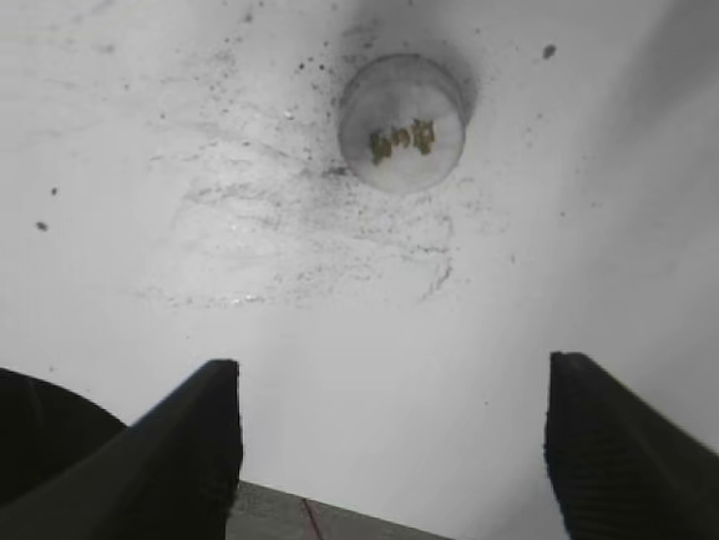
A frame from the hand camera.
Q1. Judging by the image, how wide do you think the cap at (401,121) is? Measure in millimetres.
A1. 28 mm

